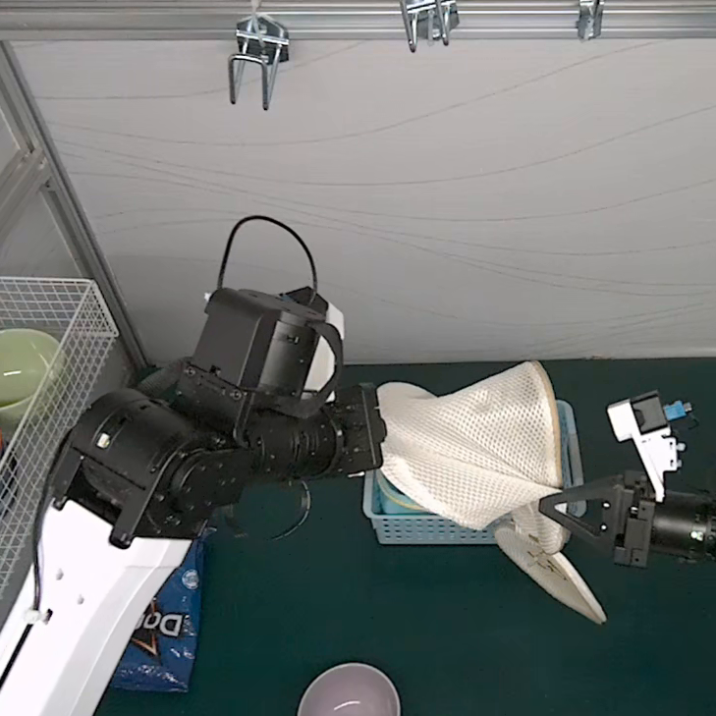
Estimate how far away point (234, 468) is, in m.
0.415
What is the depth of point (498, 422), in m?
0.666
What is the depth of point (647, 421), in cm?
62.3
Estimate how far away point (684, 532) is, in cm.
61.8
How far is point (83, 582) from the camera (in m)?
0.380
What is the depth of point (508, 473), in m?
0.661
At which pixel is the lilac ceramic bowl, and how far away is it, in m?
(350, 715), 0.854 m
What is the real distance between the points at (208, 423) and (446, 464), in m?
0.251
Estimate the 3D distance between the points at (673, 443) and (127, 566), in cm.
45.2
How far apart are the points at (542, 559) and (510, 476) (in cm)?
12.3
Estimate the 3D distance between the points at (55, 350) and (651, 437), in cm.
57.3
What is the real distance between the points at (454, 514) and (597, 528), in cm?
14.0
